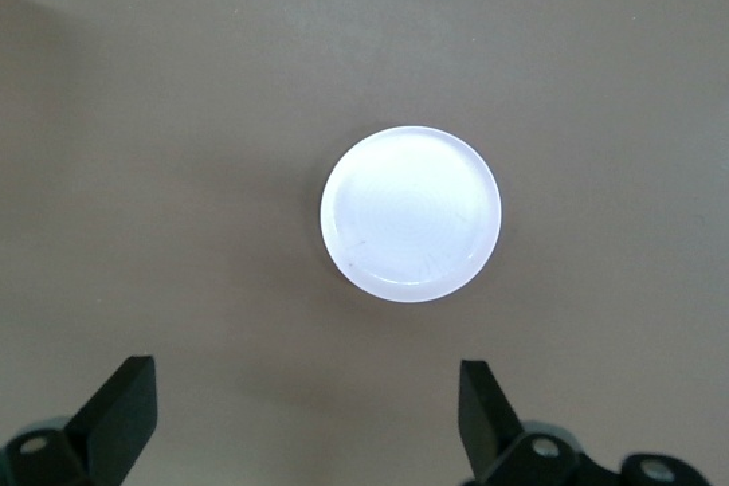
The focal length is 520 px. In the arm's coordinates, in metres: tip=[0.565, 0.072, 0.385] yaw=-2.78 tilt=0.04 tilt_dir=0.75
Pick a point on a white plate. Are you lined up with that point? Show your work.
White plate: pixel (411, 212)
Spot straight below the gripper: (345, 192)
Error right in the picture ~ 0.068 m
Error up in the picture ~ -0.023 m
Picture right, in the arm's axes = (cos(yaw), sin(yaw)) = (cos(-2.78), sin(-2.78)) = (-0.935, -0.354)
Picture up, in the arm's axes = (-sin(yaw), cos(yaw)) = (0.354, -0.935)
Move = error right * picture right + error up * picture up = 0.068 * (-0.935, -0.354) + (-0.023) * (0.354, -0.935) = (-0.072, -0.003) m
Target = tip + move = (0.565, 0.072) + (-0.072, -0.003) = (0.493, 0.069) m
Length of the move = sqrt((-0.072)**2 + (-0.003)**2) = 0.072 m
Lined up (within 0.02 m)? 0.072 >= 0.02, so no
